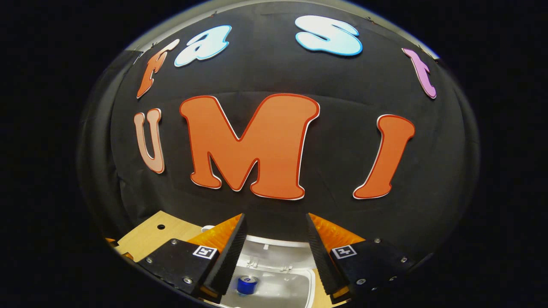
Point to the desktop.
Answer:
(145,239)

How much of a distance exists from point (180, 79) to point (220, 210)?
494 mm

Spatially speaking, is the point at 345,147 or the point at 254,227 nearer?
the point at 345,147

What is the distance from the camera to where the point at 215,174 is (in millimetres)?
350

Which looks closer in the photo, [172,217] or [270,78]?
[270,78]

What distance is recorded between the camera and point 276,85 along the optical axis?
25.6cm

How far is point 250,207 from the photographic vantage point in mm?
387

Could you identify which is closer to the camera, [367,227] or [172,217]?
[367,227]

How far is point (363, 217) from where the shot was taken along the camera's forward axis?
1.231ft

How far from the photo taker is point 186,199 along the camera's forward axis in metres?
0.428

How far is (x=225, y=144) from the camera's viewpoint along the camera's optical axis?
1.012 ft

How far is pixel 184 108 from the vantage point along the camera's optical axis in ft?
0.939

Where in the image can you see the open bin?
(278, 273)

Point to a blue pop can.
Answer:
(247,284)

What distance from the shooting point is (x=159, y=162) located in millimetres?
375

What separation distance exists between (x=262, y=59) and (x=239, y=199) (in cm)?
42.5

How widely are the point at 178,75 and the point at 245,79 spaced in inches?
9.31

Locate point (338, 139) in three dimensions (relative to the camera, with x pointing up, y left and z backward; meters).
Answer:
(0.046, -0.143, -0.285)

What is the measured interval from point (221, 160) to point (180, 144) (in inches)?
5.90

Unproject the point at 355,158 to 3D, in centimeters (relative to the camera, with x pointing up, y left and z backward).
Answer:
(-0.2, -19.7, -29.6)
